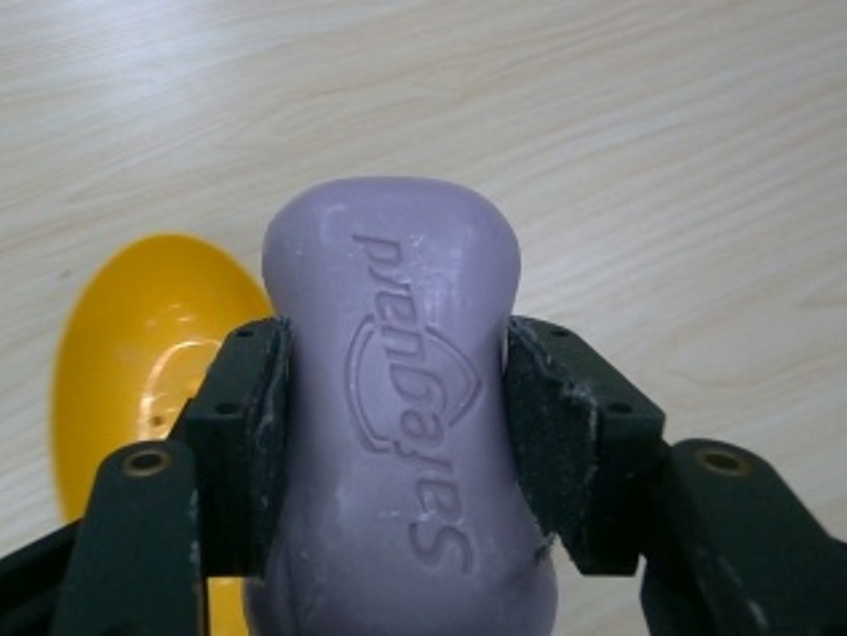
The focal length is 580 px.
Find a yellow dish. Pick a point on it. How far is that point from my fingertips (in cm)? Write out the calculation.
Where the fingertips would meet: pixel (399, 359), depth ≈ 11.4 cm
Yellow dish: pixel (172, 295), depth ≈ 23.9 cm
Forward = object depth - fingertip depth = 23.9 - 11.4 = 12.5 cm
Right of the fingertips ≈ -8.3 cm
Down from the fingertips ≈ -1.8 cm
Distance = √(forward² + right² + down²) = √(12.5² + (-8.3)² + (-1.8)²) = 15.1 cm
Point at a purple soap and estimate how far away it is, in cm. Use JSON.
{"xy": [410, 559], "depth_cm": 7.4}
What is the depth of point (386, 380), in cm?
8.8
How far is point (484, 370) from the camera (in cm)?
9.2
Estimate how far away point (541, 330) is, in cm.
9.2
